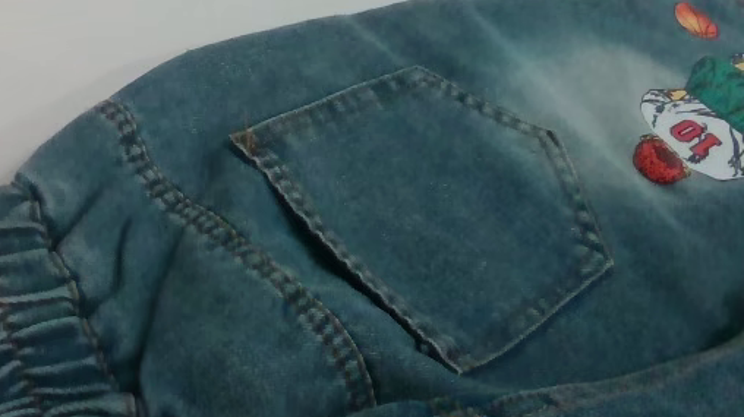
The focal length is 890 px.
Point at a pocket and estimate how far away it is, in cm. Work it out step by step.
Position in the image: (448, 207)
Endpoints: (353, 88), (544, 321)
Span in the image = √((544 − 353)² + (321 − 88)²) = 301 px
True span ≈ 13.4 cm
Distance from the camera = focal length × true span ÷ span in the image = 890 × 13.4 ÷ 301 = 39.6 cm
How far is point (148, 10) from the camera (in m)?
0.411
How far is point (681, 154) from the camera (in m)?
0.462
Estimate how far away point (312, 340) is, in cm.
29.4
